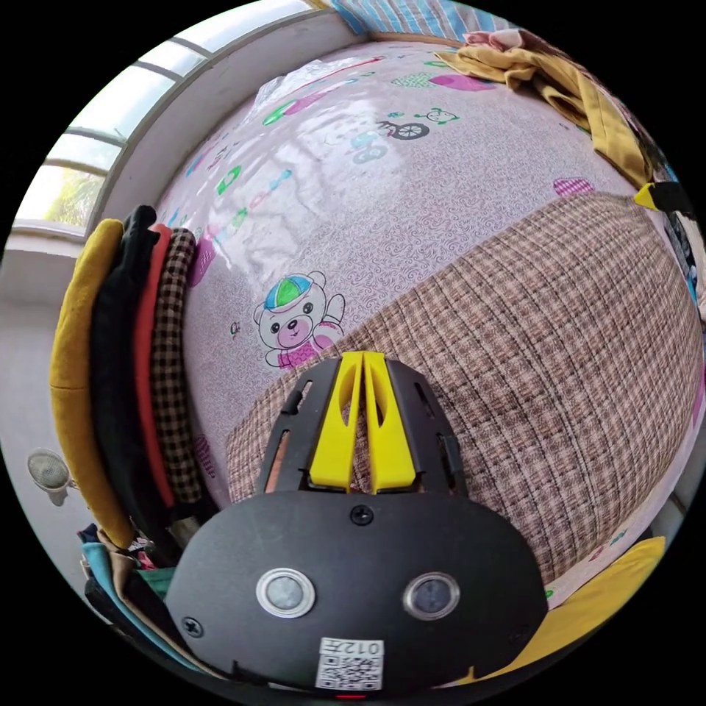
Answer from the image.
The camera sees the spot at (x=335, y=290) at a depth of 0.190 m.
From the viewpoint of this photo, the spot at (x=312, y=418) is 0.082 m away.
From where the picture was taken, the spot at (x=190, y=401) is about 0.275 m away.
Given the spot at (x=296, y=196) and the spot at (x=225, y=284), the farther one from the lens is the spot at (x=225, y=284).
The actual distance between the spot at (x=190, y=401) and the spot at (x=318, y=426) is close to 0.333 m.
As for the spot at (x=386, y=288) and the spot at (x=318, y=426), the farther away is the spot at (x=386, y=288).
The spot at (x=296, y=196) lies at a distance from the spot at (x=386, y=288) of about 0.194 m.
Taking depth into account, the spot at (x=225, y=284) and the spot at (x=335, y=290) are 0.188 m apart.
